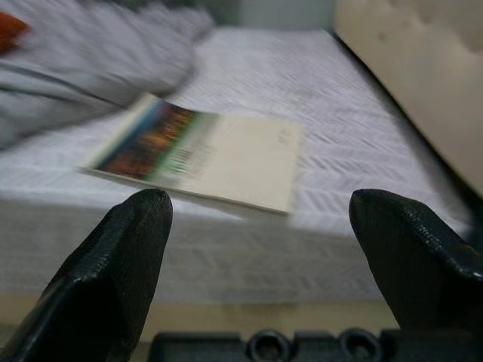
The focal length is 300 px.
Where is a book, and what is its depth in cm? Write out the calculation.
Location: (204, 154)
Endpoints: (118, 134), (296, 169)
Span in the image = sqrt((296 - 118)**2 + (169 - 134)**2) = 181 px
Real span ~ 27.6 cm
Distance from the camera = focal length * real span / span in the image = 300 * 27.6 / 181 = 45.7 cm
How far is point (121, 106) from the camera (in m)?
0.523
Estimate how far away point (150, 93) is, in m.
0.554
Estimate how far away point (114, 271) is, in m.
0.061
